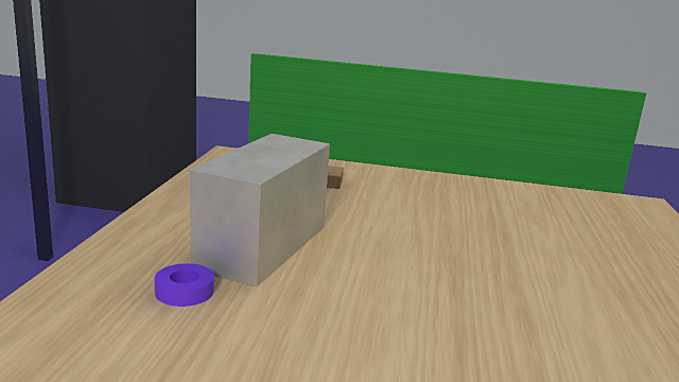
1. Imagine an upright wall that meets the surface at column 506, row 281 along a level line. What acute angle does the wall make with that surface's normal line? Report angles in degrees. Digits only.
0
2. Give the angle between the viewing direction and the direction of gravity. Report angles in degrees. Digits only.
71
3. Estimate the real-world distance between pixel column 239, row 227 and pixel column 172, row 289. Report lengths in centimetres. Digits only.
10
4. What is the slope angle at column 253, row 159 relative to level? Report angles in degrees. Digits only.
0
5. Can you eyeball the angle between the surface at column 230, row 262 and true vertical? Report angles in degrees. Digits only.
0
